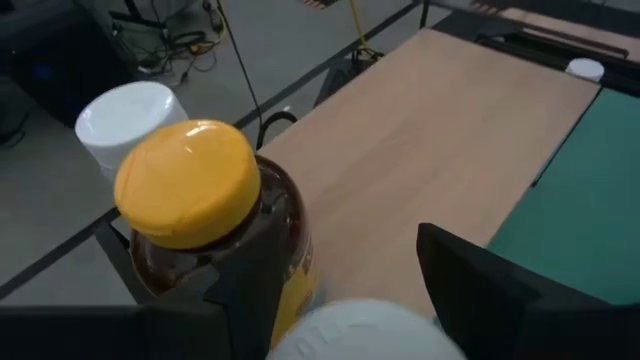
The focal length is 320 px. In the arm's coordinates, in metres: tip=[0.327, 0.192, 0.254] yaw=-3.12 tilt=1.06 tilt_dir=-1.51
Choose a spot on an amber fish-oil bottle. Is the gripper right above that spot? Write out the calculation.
Amber fish-oil bottle: at (216, 225)
Spot straight below the gripper: (356, 334)
Offset right in the image: about -0.042 m
Offset up in the image: about -0.001 m
Image right, in the arm's axes = (cos(yaw), sin(yaw)) = (cos(-3.12), sin(-3.12)) = (-1.000, -0.022)
Image up, in the arm's axes = (-sin(yaw), cos(yaw)) = (0.022, -1.000)
Move = offset right * image right + offset up * image up = -0.042 * (-1.000, -0.022) + (-0.001) * (0.022, -1.000) = (0.042, 0.002) m
Goal = tip + move = (0.327, 0.192) + (0.042, 0.002) = (0.369, 0.194) m
Length of the move = sqrt(0.042^2 + 0.002^2) = 0.042 m
Lined up (within 0.02 m)? 0.042 >= 0.02, so no
